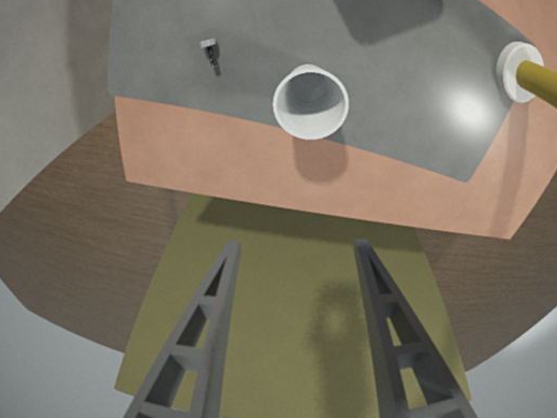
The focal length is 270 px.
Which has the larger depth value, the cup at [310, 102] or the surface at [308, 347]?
the surface at [308, 347]
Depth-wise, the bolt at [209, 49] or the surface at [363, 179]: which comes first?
the bolt at [209, 49]
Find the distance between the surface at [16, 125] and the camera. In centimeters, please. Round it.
about 32 cm
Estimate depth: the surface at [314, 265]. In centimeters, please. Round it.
about 75 cm
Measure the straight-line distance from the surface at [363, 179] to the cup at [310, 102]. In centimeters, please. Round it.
about 15 cm
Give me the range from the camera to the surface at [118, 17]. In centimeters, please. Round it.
about 25 cm
